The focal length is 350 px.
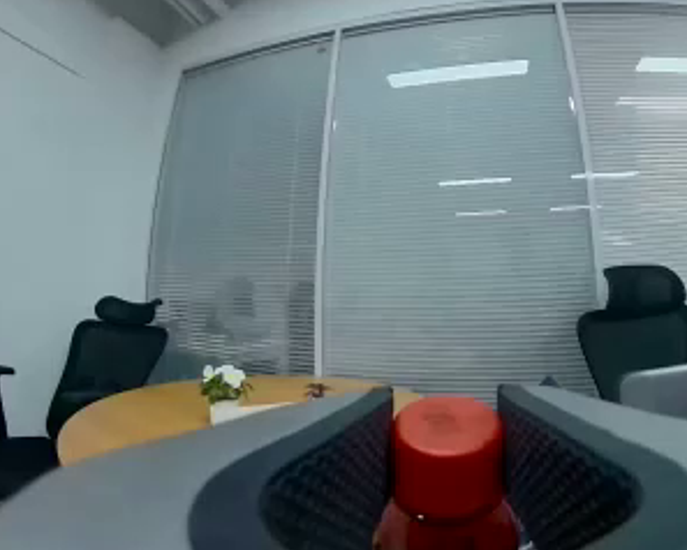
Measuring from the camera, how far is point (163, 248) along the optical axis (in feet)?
6.385

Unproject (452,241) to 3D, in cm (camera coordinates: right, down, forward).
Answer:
(42.0, -12.8, 131.8)

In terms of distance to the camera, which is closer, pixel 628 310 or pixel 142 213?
pixel 628 310

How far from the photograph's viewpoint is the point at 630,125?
1.013m

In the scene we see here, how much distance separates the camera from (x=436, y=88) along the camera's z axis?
54.14 inches

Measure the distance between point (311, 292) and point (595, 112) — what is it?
145.2 centimetres

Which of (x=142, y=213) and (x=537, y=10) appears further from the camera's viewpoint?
(x=142, y=213)

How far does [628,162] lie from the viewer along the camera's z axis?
1.021 m

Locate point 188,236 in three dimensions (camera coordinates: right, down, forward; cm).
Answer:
(-82.1, -18.4, 187.2)

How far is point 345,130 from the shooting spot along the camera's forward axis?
1539 millimetres

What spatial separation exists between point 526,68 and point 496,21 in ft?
1.031

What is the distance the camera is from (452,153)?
1.332 meters

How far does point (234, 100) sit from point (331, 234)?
1.005m

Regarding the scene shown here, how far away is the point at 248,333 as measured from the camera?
1680mm

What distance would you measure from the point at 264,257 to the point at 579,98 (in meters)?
1.575

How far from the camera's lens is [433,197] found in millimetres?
1356

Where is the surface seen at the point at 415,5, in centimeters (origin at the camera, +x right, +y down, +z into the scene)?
(28.4, -135.6, 143.2)

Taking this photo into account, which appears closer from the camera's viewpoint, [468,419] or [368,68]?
[468,419]

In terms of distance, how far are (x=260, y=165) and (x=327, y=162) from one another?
0.378 metres

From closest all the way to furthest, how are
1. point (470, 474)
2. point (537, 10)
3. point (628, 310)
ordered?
point (470, 474) < point (628, 310) < point (537, 10)

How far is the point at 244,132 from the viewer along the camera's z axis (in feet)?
5.834

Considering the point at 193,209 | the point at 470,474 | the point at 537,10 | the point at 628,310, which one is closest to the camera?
the point at 470,474

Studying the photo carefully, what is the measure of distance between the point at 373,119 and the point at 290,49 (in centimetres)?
72.1
